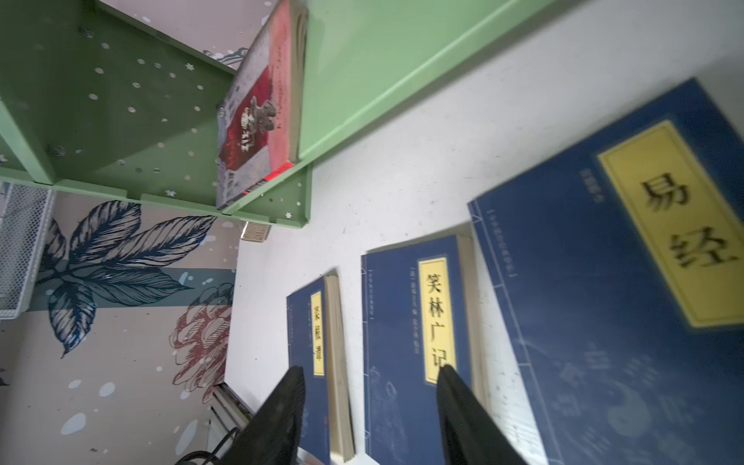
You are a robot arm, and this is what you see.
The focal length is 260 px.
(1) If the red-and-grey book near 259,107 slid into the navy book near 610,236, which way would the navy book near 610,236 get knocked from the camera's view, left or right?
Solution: right
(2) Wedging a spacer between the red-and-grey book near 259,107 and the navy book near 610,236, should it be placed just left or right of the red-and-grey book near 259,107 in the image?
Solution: right
